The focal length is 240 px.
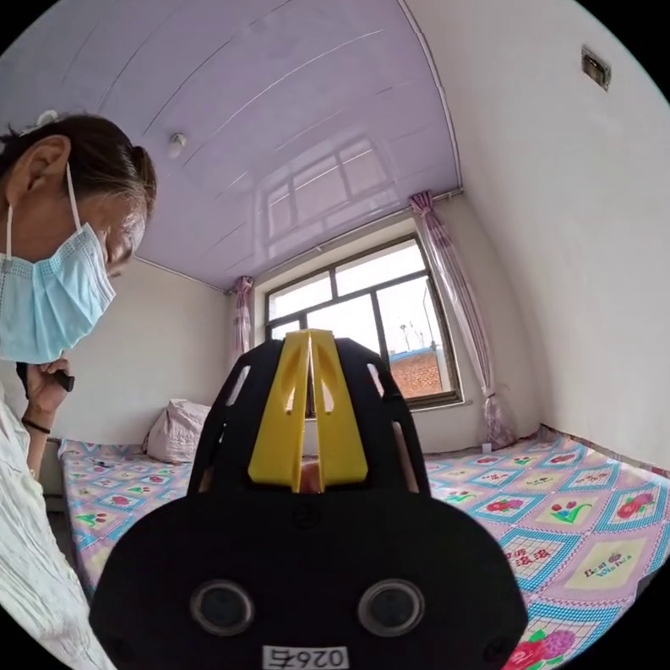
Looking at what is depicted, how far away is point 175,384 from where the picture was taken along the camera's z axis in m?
2.521

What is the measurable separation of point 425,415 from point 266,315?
235.3 cm

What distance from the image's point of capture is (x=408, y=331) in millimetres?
2355

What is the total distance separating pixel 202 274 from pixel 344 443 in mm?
3484

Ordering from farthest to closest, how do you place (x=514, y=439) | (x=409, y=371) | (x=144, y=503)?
1. (x=409, y=371)
2. (x=514, y=439)
3. (x=144, y=503)

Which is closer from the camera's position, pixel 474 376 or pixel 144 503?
pixel 144 503

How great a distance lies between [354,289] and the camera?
2711 mm

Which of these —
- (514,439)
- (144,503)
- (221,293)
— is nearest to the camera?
(144,503)

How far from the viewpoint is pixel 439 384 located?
7.016 ft

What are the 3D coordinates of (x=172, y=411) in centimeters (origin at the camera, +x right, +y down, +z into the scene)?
(-170.8, 82.4, 207.3)

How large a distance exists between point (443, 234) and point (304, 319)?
1.861 metres

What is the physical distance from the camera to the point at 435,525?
4.3 cm

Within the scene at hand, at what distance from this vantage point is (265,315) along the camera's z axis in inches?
125.91

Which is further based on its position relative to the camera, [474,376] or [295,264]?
[295,264]

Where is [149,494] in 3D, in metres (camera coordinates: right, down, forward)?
(-1.202, 1.074, 1.050)

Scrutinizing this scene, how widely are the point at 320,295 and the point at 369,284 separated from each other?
2.095 feet

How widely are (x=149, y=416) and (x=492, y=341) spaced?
3.737 meters

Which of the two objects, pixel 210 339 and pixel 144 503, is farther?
pixel 210 339

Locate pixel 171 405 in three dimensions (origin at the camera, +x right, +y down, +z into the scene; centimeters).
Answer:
(-174.4, 77.2, 211.2)

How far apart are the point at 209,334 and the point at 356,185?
2.636 metres

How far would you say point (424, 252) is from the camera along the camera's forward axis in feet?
7.641

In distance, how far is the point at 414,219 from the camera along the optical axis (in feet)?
7.456

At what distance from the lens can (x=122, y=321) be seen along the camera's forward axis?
2143mm
